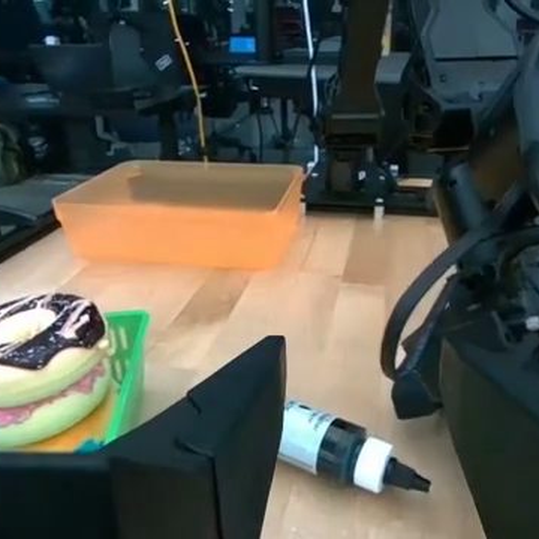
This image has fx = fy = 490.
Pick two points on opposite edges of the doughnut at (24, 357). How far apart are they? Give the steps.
Real size ≈ 8.4 cm
Opposite edges: (10, 301), (45, 438)
Size in pixels = √((45 − 10)² + (438 − 301)²) = 141 px
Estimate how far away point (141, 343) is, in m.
0.317
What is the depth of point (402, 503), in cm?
27.7
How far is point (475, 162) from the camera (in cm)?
25.9
